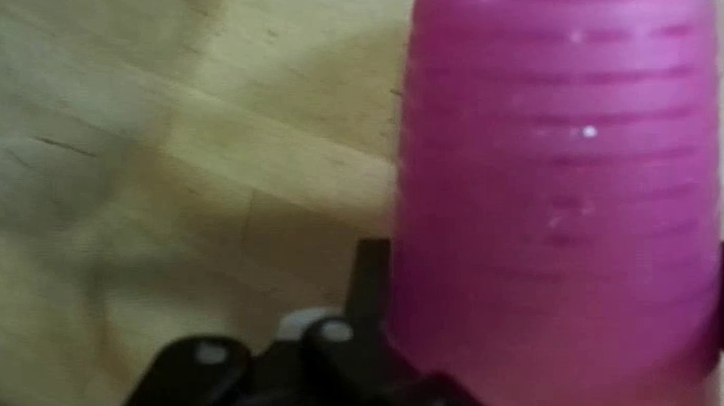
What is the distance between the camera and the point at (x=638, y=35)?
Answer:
Around 12.3 cm.
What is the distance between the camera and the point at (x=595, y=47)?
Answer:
Around 12.2 cm.
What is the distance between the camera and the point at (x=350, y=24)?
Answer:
Around 19.2 cm.
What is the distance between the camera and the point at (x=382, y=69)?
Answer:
Around 19.5 cm.
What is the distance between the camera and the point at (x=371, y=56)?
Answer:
Around 19.4 cm.
